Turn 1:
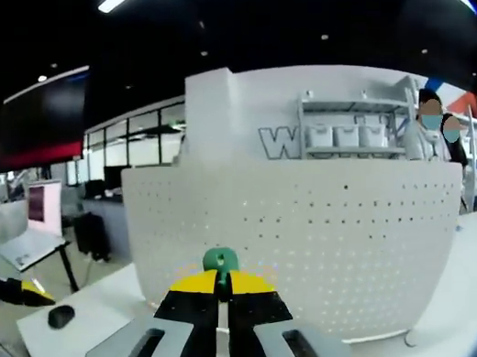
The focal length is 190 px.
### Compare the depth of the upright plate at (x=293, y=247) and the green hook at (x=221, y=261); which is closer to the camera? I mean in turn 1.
the green hook

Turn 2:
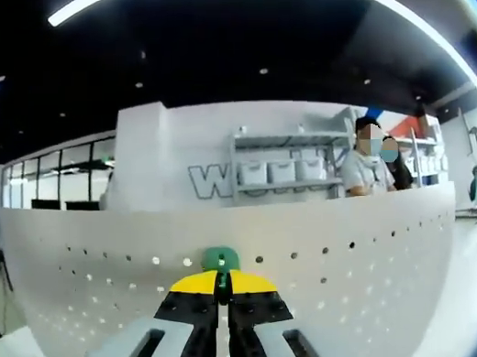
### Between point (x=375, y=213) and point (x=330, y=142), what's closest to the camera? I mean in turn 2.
point (x=375, y=213)

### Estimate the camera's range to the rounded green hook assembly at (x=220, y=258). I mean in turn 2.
11.9 centimetres

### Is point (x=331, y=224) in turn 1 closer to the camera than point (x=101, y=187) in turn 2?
yes

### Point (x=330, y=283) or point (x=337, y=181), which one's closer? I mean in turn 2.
point (x=330, y=283)

